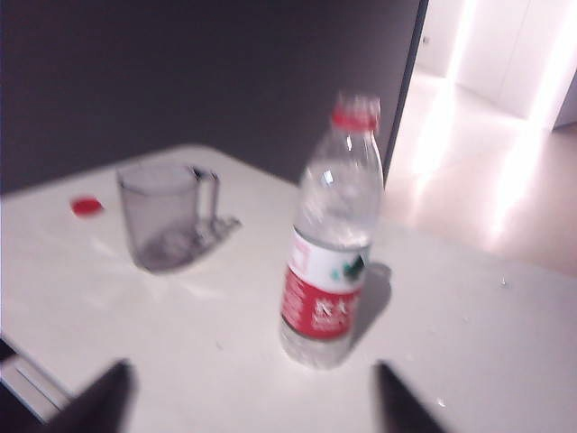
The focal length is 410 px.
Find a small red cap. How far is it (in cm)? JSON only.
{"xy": [85, 207], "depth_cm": 54.4}
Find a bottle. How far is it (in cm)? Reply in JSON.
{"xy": [341, 180], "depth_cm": 28.6}
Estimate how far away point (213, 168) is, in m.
0.740
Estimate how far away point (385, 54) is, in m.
2.413
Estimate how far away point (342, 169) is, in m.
0.285
